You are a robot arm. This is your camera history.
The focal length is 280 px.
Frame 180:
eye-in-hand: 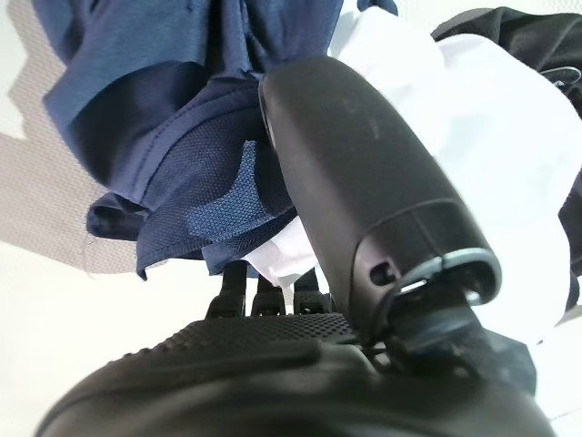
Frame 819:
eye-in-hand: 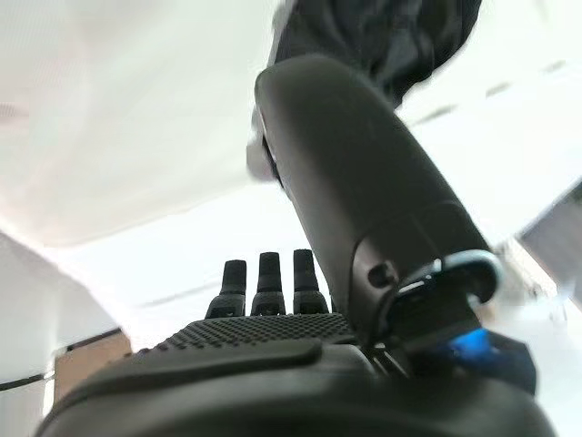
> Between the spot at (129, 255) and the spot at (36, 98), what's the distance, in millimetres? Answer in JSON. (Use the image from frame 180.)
{"value_mm": 145}
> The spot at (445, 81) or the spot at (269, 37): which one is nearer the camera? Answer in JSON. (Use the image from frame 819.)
{"value": "spot at (269, 37)"}
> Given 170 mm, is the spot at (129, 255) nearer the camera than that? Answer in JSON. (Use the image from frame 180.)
{"value": false}
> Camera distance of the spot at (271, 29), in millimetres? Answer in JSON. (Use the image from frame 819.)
{"value_mm": 329}
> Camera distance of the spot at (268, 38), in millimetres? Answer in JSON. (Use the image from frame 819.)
{"value_mm": 337}
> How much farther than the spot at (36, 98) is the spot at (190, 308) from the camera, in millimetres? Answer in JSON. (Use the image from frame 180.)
{"value_mm": 106}
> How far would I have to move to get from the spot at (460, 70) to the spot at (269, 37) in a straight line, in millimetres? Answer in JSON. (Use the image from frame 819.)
{"value_mm": 315}
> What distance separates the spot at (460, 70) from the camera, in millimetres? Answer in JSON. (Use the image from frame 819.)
{"value_mm": 442}
